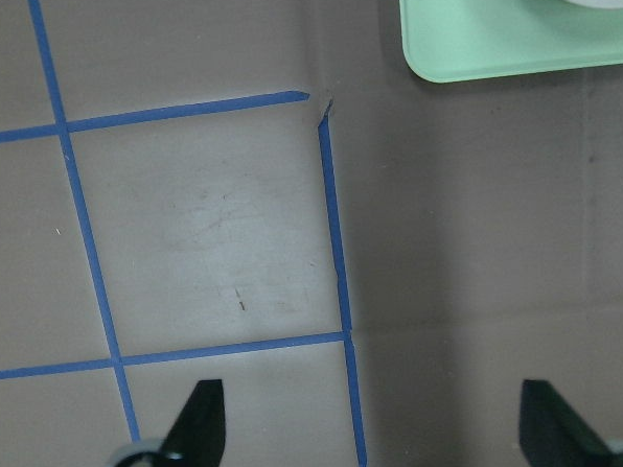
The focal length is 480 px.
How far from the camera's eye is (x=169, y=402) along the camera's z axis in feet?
1.806

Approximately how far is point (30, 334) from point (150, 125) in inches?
10.60

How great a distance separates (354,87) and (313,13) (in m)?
0.079

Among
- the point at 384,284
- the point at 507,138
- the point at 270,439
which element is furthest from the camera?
the point at 270,439

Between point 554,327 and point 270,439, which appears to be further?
point 270,439

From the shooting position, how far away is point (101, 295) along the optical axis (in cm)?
52.6

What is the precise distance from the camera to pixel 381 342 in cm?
52.4

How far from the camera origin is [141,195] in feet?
1.642

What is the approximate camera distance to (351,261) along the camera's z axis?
506 millimetres

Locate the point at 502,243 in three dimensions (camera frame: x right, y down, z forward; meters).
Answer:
(0.196, 0.011, 0.491)

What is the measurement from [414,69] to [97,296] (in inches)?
15.81

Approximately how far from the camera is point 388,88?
46.8 cm

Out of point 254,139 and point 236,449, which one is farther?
point 236,449

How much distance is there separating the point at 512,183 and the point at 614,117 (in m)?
0.107

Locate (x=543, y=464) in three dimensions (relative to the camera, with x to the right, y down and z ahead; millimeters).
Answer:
(63, 63, 129)

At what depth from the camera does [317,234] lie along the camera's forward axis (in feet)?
1.647

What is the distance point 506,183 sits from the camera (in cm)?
47.7

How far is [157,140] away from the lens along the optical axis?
1.600 ft

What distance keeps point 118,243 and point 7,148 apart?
5.66 inches

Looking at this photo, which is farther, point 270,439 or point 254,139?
point 270,439

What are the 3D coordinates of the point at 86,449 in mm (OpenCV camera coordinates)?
(-261, 251, 565)

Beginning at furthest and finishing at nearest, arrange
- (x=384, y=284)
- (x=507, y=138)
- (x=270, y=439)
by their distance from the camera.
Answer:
(x=270, y=439), (x=384, y=284), (x=507, y=138)

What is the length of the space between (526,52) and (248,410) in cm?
46.5
